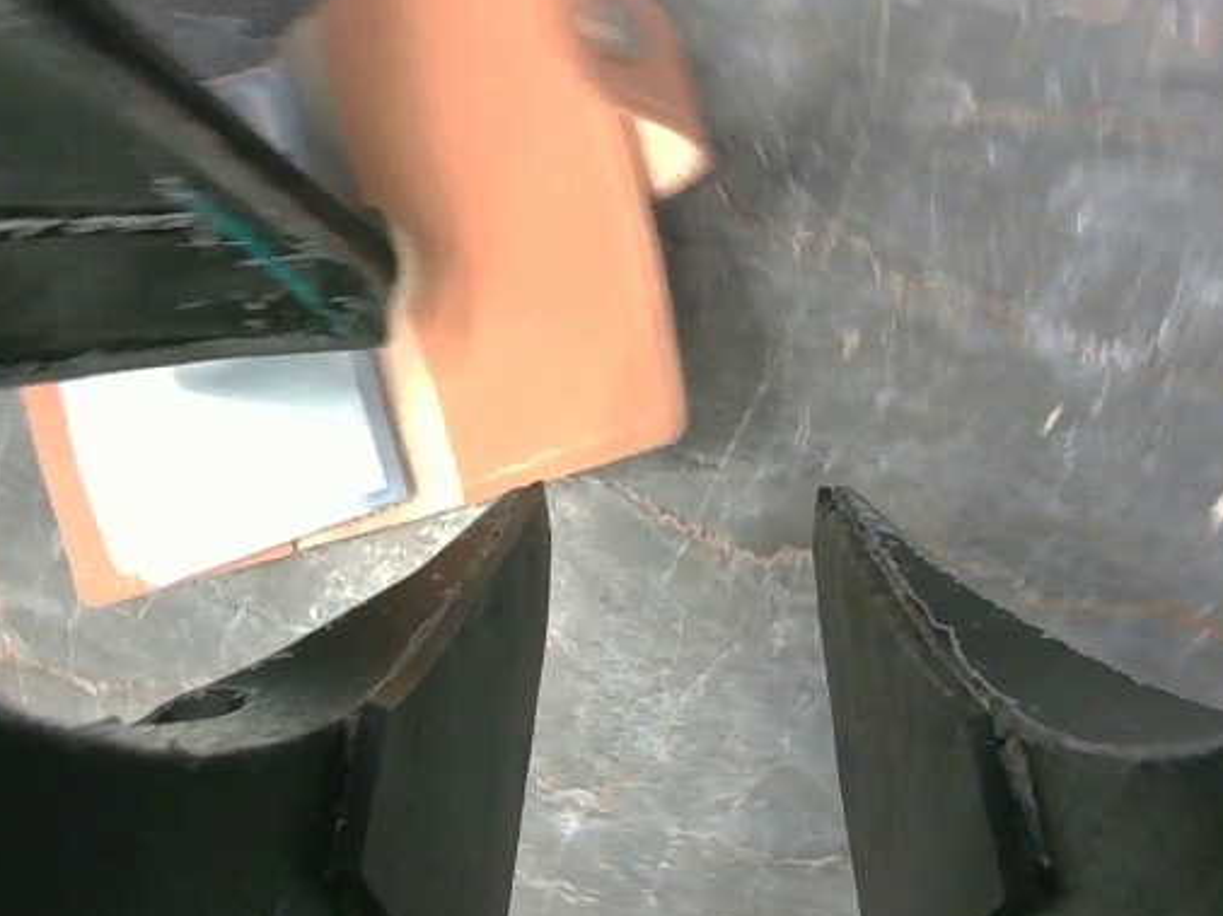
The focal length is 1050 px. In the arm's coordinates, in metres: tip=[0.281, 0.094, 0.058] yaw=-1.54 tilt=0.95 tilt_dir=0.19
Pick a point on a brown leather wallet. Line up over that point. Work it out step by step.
Brown leather wallet: pixel (487, 71)
Where the gripper would land: (744, 488)
Error right in the image ≈ -0.043 m
Error up in the image ≈ 0.076 m
Image right, in the arm's axes = (cos(yaw), sin(yaw)) = (cos(-1.54), sin(-1.54)) = (0.031, -1.000)
Image up, in the arm's axes = (-sin(yaw), cos(yaw)) = (1.000, 0.031)
Move = error right * image right + error up * image up = -0.043 * (0.031, -1.000) + 0.076 * (1.000, 0.031) = (0.075, 0.045) m
Target = tip + move = (0.281, 0.094) + (0.075, 0.045) = (0.356, 0.139) m
Length of the move = sqrt(0.075^2 + 0.045^2) = 0.087 m
Lined up to begin with (within 0.02 m)? 0.087 >= 0.02, so no
